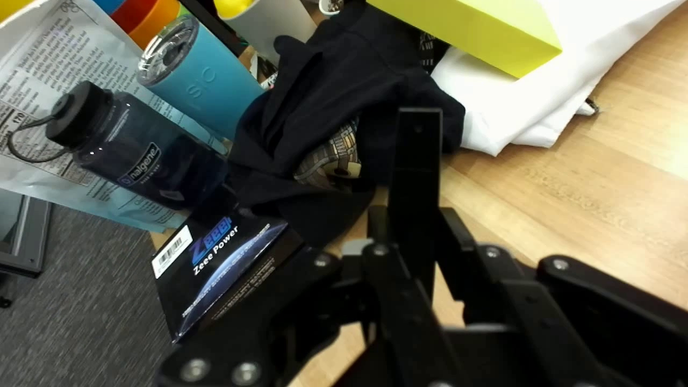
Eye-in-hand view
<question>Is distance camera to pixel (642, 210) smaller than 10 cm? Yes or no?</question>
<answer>no</answer>
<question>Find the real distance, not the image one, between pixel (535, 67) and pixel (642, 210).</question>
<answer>approx. 13.6 cm</answer>
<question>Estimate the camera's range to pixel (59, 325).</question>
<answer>approx. 271.2 cm</answer>
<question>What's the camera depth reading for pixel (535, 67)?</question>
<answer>approx. 32.5 cm</answer>
